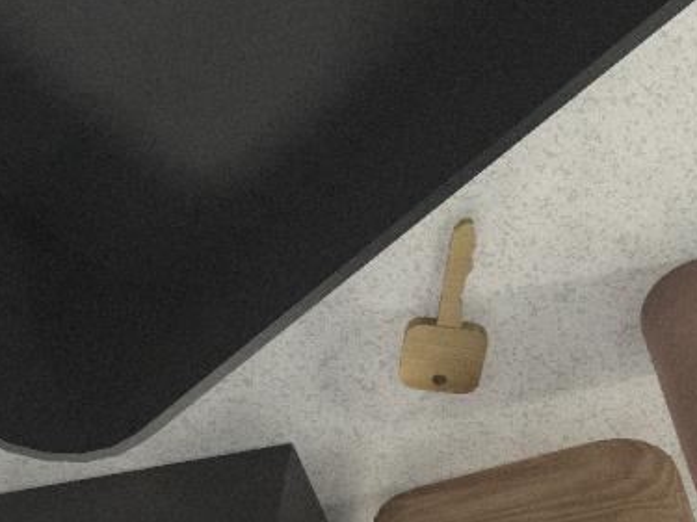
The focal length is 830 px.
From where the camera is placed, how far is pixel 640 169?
0.190 metres

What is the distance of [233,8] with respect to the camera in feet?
0.581

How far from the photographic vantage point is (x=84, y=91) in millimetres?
190

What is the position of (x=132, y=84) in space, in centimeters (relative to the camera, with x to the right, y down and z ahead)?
(-4.6, -3.8, 18.8)

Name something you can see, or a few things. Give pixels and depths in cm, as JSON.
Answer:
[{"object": "key", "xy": [447, 331], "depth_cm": 21.5}, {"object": "bin", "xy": [214, 84], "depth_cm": 18.6}]

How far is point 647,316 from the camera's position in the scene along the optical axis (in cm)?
20.4

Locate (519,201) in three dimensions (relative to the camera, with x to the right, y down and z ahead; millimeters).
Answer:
(41, -14, 198)

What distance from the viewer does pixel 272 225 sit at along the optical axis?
0.625ft

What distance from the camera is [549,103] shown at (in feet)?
0.391

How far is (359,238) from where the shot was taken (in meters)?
0.140

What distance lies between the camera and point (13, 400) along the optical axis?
0.567ft
